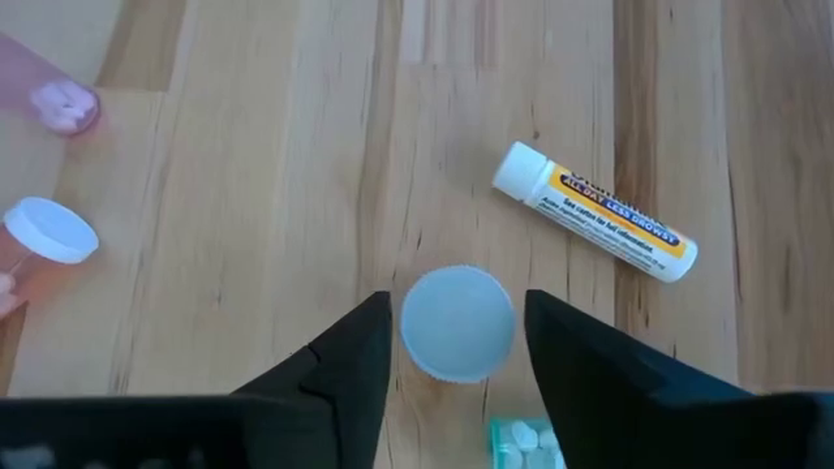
[request] A crop window is centered on the narrow yellow-labelled tube @ (540, 183). To re-center it on the white cap @ (47, 228), which way should it slide, left or right?
[A] left
[B] right
[reply] [A]
[request] Turn this picture through a full turn: is the white cap @ (47, 228) then on the right or left of it?
[A] right
[B] left
[reply] [B]
